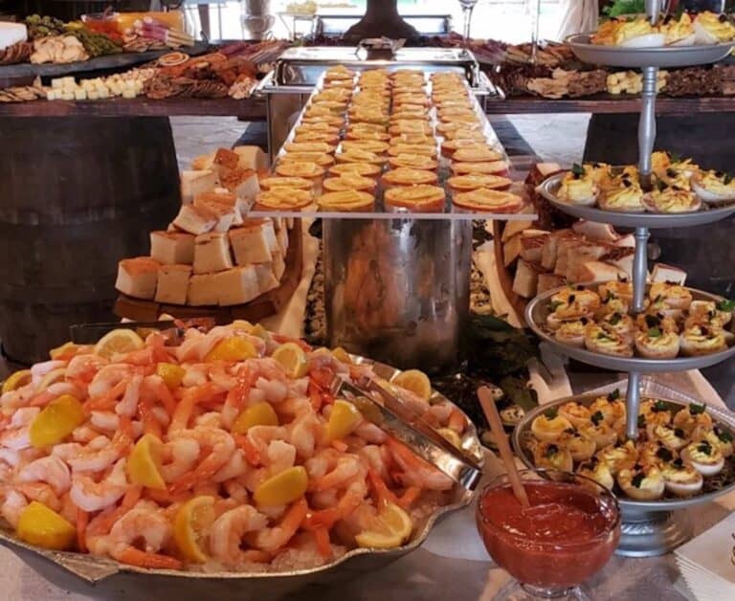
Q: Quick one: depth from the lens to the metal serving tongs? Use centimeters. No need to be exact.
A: Around 138 cm.
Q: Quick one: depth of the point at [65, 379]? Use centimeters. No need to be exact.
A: Around 145 cm.
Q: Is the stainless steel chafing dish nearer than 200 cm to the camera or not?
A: No.
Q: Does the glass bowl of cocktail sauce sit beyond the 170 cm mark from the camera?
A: No.
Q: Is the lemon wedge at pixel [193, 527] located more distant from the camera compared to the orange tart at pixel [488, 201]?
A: No.
